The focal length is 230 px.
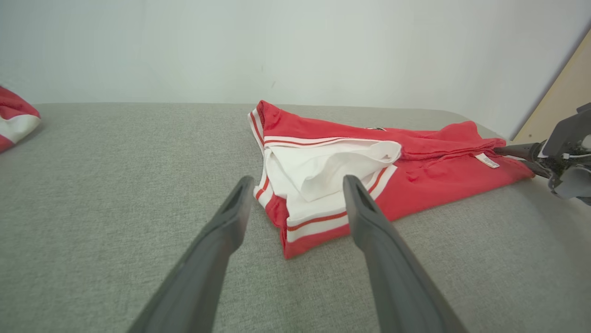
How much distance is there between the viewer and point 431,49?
25.73 inches

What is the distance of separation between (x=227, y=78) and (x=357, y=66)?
0.344 m

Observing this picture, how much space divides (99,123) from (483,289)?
0.419m

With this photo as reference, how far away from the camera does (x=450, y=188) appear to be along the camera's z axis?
243mm

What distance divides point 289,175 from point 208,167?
0.263ft

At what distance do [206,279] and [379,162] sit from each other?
0.662 feet

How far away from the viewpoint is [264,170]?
216mm

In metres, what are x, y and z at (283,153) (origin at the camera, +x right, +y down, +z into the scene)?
(-0.011, -0.005, 0.232)

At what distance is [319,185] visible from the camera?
18.6 centimetres

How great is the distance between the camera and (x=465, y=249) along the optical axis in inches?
7.64

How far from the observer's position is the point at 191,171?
213 mm

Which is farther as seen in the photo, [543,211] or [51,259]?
[543,211]

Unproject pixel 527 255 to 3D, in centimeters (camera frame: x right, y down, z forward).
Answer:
(21.6, 9.0, 20.0)

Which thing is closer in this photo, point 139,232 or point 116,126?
point 139,232

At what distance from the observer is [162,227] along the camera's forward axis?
16.2cm

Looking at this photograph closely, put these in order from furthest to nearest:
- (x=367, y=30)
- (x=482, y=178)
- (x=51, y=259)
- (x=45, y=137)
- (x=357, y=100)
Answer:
1. (x=357, y=100)
2. (x=367, y=30)
3. (x=482, y=178)
4. (x=45, y=137)
5. (x=51, y=259)

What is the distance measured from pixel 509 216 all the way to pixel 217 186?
310mm

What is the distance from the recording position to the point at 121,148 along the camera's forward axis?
0.230 meters

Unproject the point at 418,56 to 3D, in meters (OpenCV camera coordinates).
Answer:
(0.360, -0.299, 0.654)

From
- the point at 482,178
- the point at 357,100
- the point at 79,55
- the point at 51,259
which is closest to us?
the point at 51,259

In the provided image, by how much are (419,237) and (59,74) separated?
25.65 inches

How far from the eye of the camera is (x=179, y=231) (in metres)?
0.162
